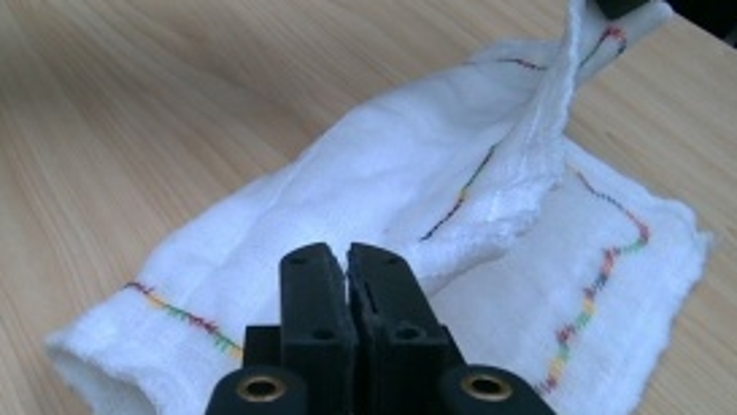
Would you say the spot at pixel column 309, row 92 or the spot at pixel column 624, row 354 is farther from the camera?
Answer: the spot at pixel column 309, row 92
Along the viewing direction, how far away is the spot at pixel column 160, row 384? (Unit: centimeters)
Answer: 16.7cm
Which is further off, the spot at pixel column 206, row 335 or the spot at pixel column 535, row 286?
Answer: the spot at pixel column 535, row 286
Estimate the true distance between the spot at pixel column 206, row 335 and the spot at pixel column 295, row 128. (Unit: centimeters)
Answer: 12.6cm
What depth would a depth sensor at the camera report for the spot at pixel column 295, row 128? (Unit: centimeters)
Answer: 28.0cm
